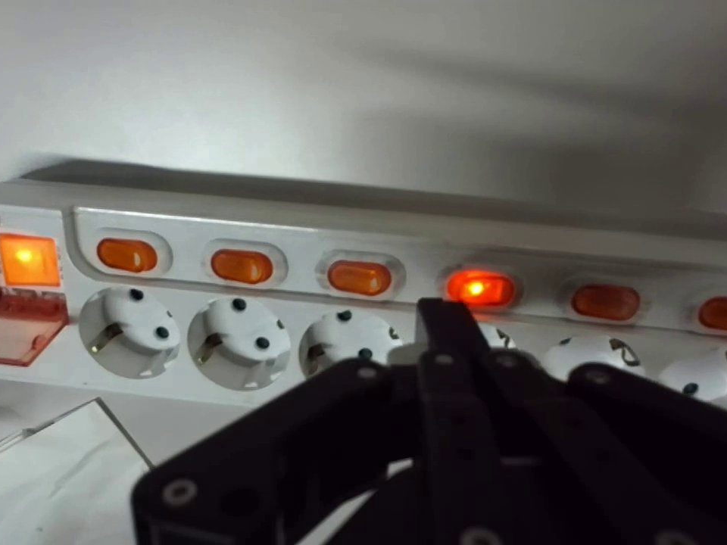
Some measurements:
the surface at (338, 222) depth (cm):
19.7
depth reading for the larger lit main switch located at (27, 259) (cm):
20.1
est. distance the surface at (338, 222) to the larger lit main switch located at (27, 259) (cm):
11.6
